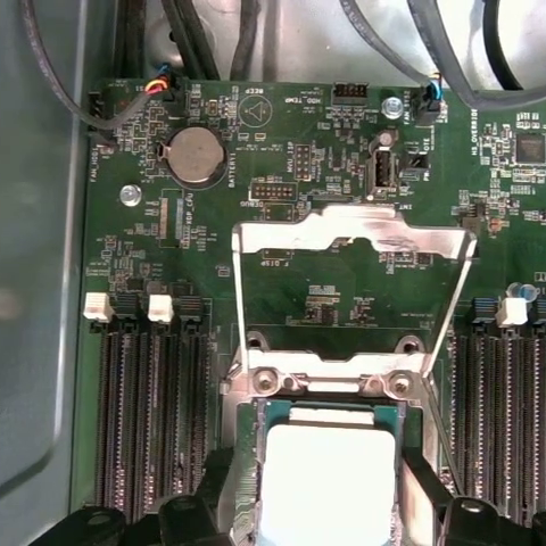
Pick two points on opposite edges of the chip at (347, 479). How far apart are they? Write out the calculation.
Real span: about 4.4 cm
Endpoints: (261, 475), (395, 482)
Span in the image = sqrt((395 - 261)^2 + (482 - 475)^2) = 134 px
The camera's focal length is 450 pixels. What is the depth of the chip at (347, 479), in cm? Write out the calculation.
Depth = focal length * real span / span in the image = 450 * 4.4 / 134 = 14.8 cm
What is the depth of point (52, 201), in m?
0.146
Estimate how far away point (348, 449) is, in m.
0.148
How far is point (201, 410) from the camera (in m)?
0.157
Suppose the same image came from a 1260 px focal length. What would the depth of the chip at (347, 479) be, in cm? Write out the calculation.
Depth = focal length * real span / span in the image = 1260 * 4.4 / 134 = 41.4 cm
